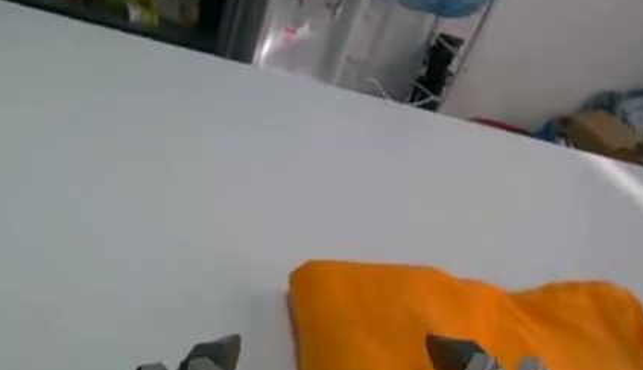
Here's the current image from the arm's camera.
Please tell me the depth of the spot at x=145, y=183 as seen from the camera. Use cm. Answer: 33.8 cm.
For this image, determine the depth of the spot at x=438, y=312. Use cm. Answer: 29.5 cm.
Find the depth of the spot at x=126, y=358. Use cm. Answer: 22.4 cm.
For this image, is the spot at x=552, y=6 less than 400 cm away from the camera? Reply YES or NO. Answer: YES.
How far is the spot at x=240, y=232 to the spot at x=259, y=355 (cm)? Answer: 9.9 cm.
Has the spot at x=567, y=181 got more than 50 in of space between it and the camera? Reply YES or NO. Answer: NO.
